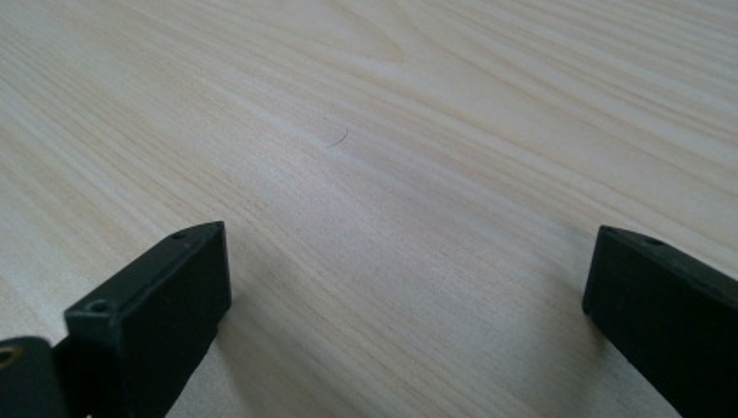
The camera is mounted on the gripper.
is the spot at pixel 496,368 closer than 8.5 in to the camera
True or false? True
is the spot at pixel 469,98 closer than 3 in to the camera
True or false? False
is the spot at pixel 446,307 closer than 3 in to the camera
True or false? False
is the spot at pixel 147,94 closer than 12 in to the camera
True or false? True
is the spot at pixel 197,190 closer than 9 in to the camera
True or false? True
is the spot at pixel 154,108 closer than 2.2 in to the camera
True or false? False
